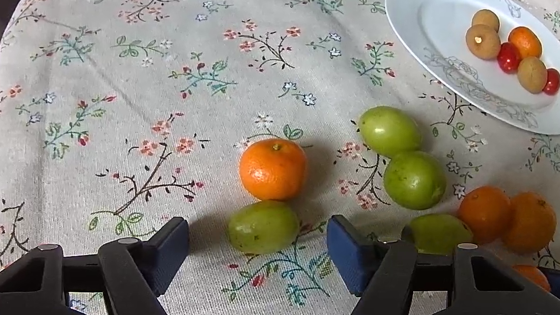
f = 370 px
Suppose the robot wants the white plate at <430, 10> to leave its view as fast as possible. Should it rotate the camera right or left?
left
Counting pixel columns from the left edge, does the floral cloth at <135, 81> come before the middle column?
yes
